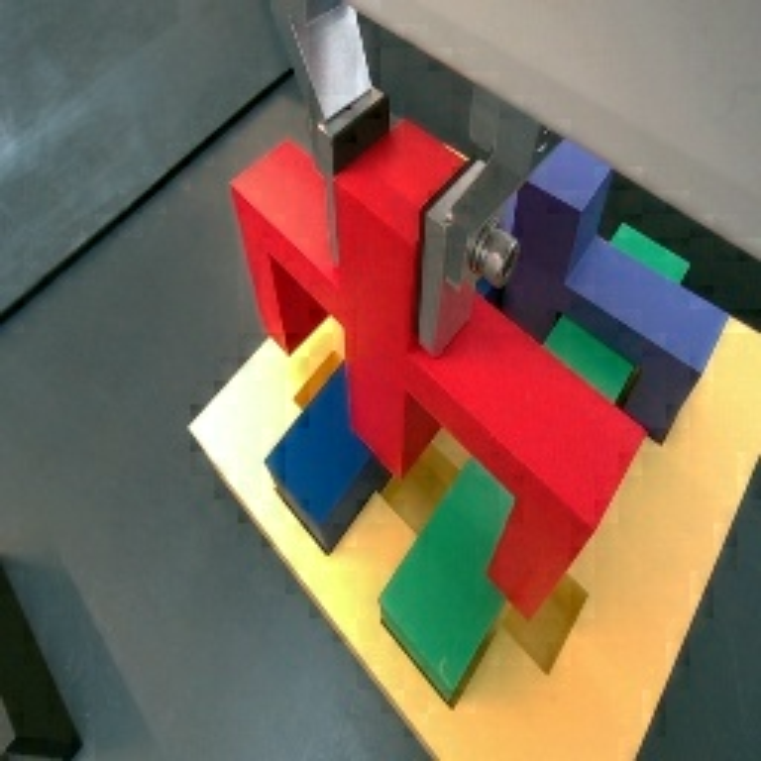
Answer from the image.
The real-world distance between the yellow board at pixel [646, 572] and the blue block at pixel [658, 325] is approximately 82 mm.
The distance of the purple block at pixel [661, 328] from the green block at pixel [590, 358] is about 30 mm.
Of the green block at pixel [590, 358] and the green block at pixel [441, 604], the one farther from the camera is the green block at pixel [590, 358].
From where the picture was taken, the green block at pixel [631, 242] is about 245 mm away.
